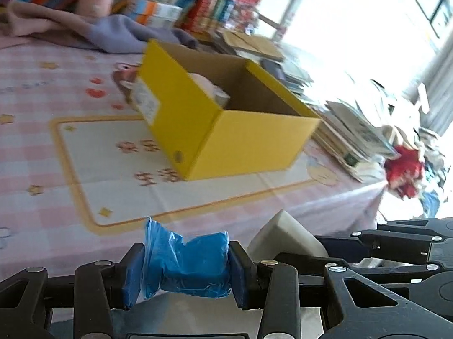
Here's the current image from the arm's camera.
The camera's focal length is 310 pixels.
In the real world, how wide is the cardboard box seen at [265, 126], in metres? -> 0.308 metres
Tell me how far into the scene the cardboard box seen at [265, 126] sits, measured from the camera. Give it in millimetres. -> 428 millimetres
